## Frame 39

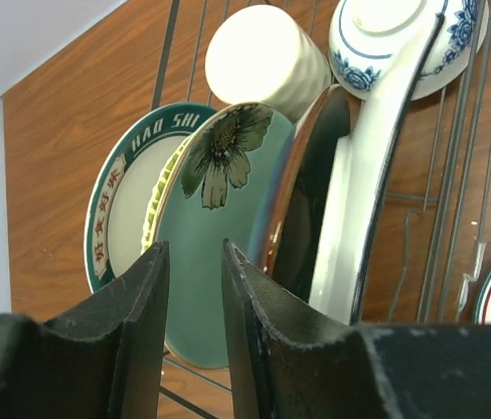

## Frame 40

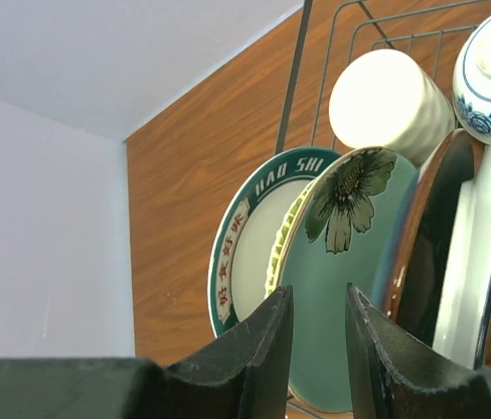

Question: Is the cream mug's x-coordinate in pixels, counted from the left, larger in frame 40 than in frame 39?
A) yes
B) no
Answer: A

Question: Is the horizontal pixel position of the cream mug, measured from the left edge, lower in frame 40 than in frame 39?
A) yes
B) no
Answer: B

